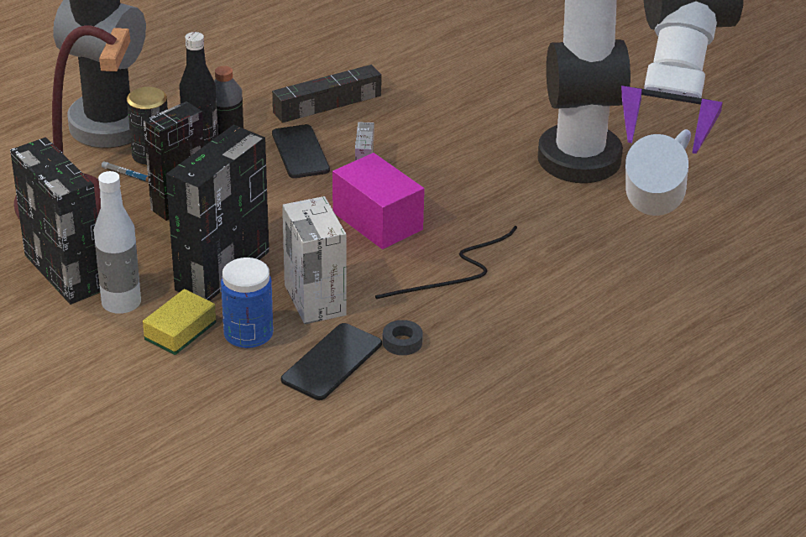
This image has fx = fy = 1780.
viewer distance to the phone at pixel 300,151: 10.0 feet.
farther from viewpoint the pencil at pixel 125,171 vs the surface at 114,174: The pencil at pixel 125,171.
sensor-to-surface at 735,163 distance: 10.0 feet.
d(the pencil at pixel 125,171, the box at pixel 170,148): 0.6 feet.
